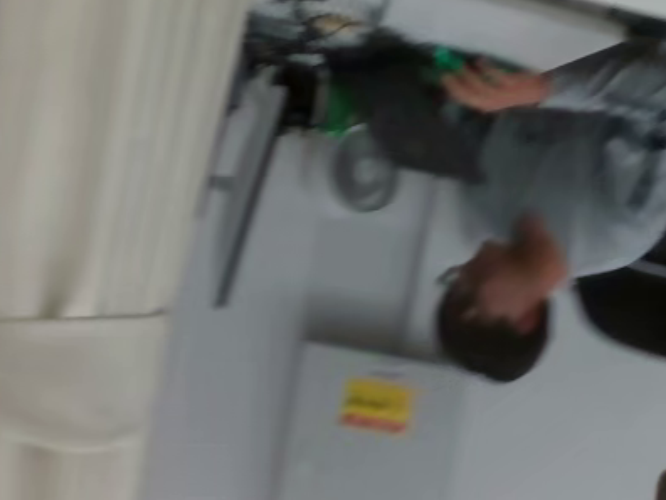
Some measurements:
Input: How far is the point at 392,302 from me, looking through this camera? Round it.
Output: I'd say 3.4 metres.
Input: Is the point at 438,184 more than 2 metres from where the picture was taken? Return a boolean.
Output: true
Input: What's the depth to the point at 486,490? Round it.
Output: 3.4 metres or so.
